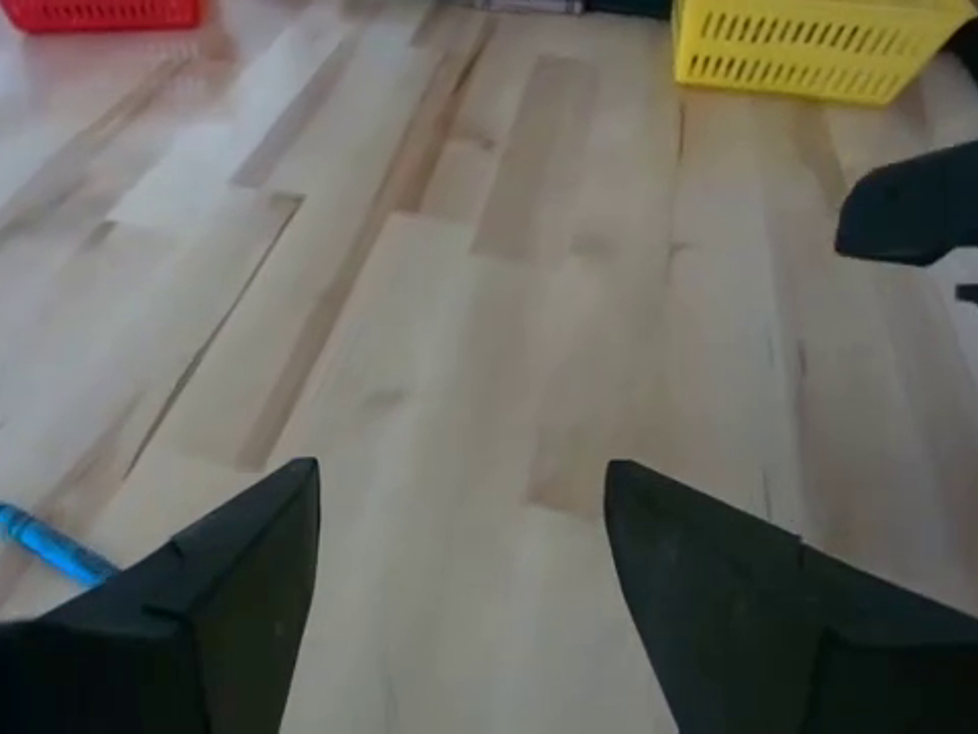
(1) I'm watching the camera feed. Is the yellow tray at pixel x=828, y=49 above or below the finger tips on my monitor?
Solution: above
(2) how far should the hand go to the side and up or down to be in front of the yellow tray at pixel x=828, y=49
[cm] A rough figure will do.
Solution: right 23 cm; up 10 cm
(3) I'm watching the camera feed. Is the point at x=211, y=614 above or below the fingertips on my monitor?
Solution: below
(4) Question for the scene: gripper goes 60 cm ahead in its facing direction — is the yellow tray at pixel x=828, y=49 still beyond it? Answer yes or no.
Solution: no
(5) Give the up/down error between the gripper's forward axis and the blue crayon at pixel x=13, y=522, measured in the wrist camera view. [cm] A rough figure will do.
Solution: down 6 cm
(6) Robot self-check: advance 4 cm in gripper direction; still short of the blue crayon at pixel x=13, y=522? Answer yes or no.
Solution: yes
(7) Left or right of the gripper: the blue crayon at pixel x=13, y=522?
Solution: left
